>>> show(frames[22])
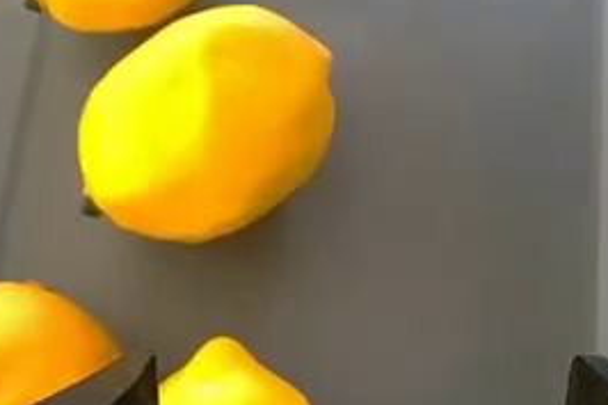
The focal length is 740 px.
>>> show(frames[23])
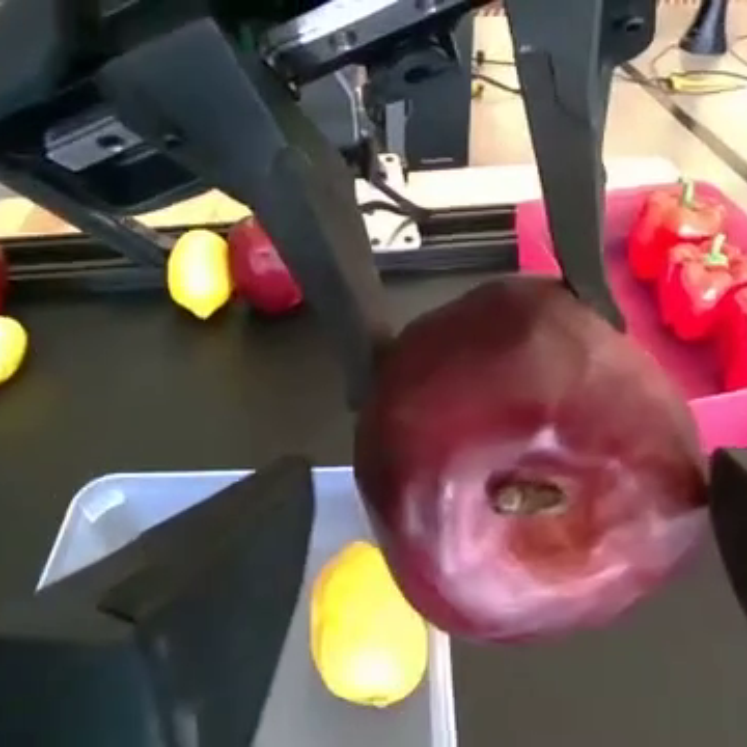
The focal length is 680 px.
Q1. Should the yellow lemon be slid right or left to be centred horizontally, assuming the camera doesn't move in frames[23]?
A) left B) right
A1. B) right

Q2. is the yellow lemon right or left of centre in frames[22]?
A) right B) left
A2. B) left

